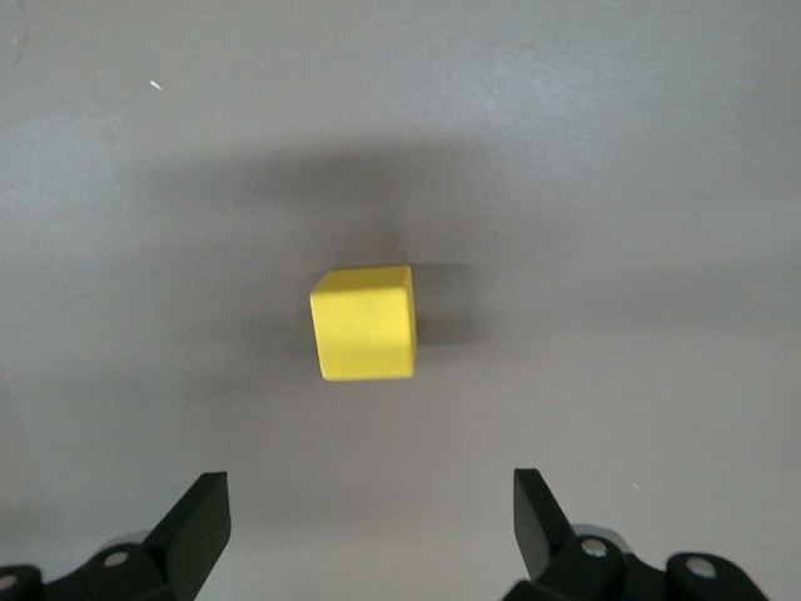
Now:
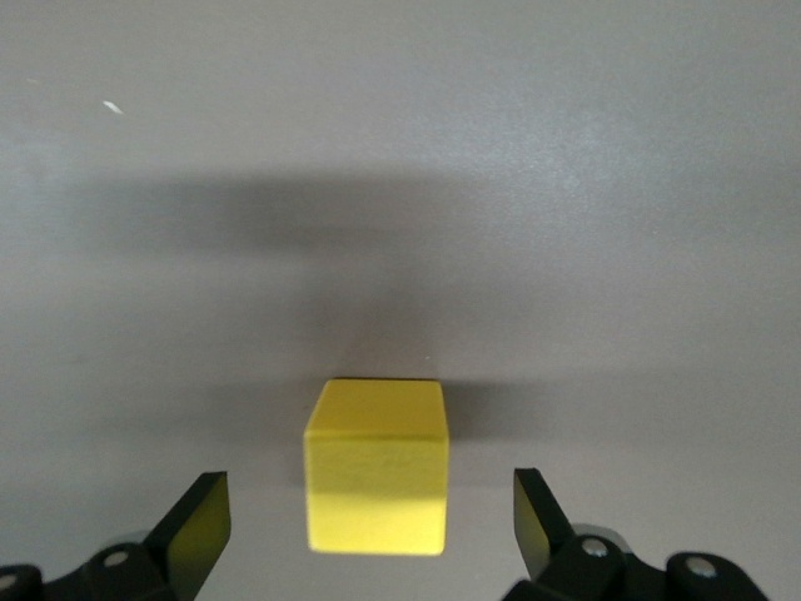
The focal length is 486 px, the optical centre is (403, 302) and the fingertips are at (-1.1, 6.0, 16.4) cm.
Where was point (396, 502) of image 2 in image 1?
[376, 340]
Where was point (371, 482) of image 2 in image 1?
[357, 327]
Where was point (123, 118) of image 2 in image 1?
[164, 92]
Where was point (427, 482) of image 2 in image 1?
[396, 323]
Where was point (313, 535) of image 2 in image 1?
[323, 368]
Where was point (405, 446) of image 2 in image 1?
[378, 298]
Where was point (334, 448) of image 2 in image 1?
[330, 303]
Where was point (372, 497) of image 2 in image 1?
[359, 338]
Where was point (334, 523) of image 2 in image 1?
[336, 359]
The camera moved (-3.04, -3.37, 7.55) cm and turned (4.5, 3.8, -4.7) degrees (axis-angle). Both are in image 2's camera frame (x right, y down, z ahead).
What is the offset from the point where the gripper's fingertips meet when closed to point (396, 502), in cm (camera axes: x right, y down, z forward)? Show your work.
Same point in image 1: (376, 340)
Lens distortion: small
With the camera's turn undone = (376, 340) rotated by (-4.5, -3.8, 4.7) degrees = (338, 375)
Parallax in y = 375 - 502 = -127 px
Pixels from centre = 375 - 302 = 73 px
Depth = (focal length * move down - pixels from centre * move ahead) / parallax = (486 * (-3.37) - 73 * 7.55) / (-127) = (-1637.82 - 551.15) / (-127) = -2188.97 / (-127) = 17.2 cm
Right of the camera = (x - centre x) * depth / focal length = (396 - 403) * 17.2 / 486 = -0.2 cm
Down from the camera = (y - centre y) * depth / focal length = (502 - 302) * 17.2 / 486 = 7.1 cm
From the fingertips = (right, down, depth) - fingertips = (-0.2, 7.1, 17.2) - (-1.1, 6.0, 16.4) = (0.9, 1.1, 0.8) cm
Between the fingers? maybe
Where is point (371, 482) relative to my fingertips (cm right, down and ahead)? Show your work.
Same point in image 1: (357, 327)
Lens distortion: small
With the camera's turn undone = (357, 327) rotated by (-4.5, -3.8, 4.7) degrees = (320, 361)
Parallax in y = 361 - 482 = -121 px
Pixels from centre = 361 - 302 = 59 px
Depth = (focal length * move down - pixels from centre * move ahead) / parallax = (486 * (-3.37) - 59 * 7.55) / (-121) = (-1637.82 - 445.45) / (-121) = -2083.27 / (-121) = 17.2 cm
Right of the camera = (x - centre x) * depth / focal length = (371 - 403) * 17.2 / 486 = -1.1 cm
Down from the camera = (y - centre y) * depth / focal length = (482 - 302) * 17.2 / 486 = 6.4 cm
From the fingertips = (right, down, depth) - fingertips = (-1.1, 6.4, 17.2) - (-1.1, 6.0, 16.4) = (0.0, 0.4, 0.8) cm
Between the fingers? maybe
